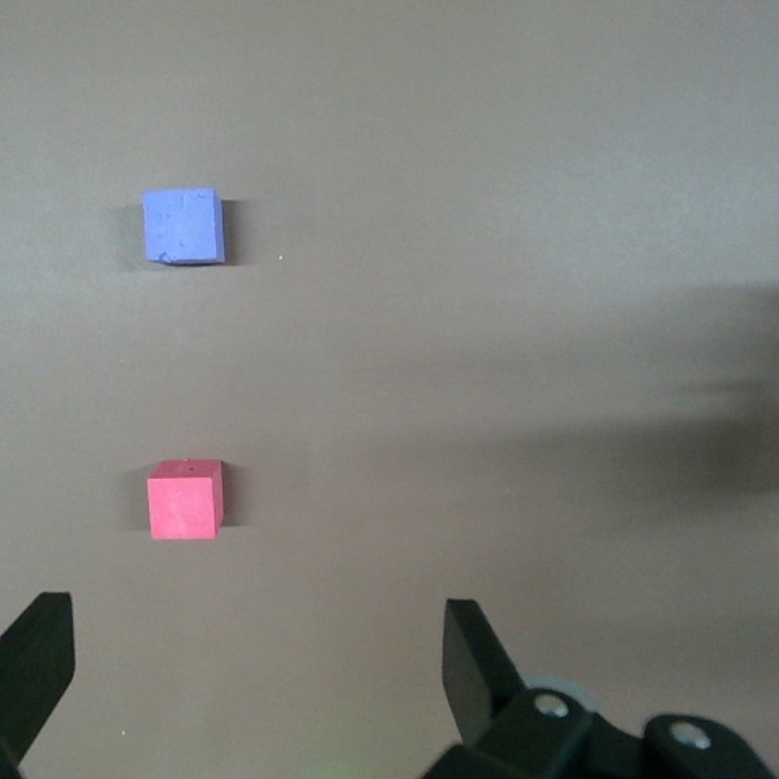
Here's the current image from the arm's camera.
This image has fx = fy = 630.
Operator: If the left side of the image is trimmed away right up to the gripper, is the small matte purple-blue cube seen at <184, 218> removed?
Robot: yes
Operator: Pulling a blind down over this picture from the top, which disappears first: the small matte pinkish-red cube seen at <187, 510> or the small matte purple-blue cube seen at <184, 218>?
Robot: the small matte purple-blue cube
